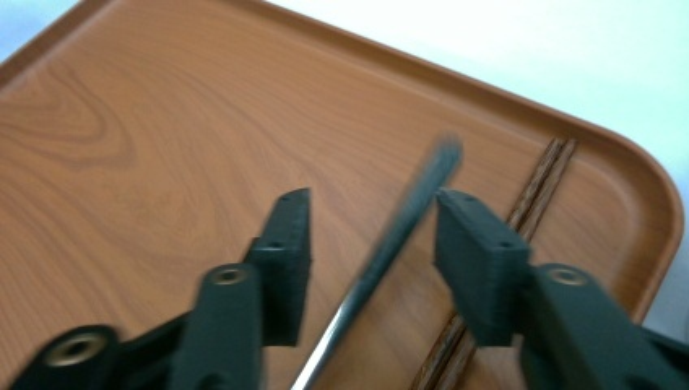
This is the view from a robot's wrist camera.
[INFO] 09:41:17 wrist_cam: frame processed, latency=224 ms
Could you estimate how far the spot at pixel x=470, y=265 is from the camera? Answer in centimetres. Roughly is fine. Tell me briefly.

Looks like 8 cm.

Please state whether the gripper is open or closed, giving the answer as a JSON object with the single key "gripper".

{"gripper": "open"}

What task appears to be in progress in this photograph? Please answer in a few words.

Grasping a slender metallic utensil

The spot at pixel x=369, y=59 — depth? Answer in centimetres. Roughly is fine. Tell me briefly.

Somewhere near 18 cm.

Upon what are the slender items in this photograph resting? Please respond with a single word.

Tray

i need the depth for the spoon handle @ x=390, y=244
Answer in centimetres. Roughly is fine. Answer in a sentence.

It's 14 cm away.

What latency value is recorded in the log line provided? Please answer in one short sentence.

The recorded latency is 224 ms.

